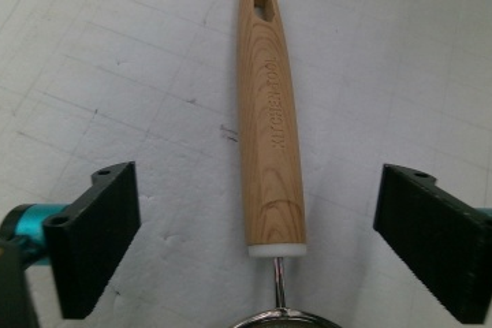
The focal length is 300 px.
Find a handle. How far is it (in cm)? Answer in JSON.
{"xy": [274, 201], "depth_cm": 9.6}
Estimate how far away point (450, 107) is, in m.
0.136
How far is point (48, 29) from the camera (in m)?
0.134
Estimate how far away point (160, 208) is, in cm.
11.3
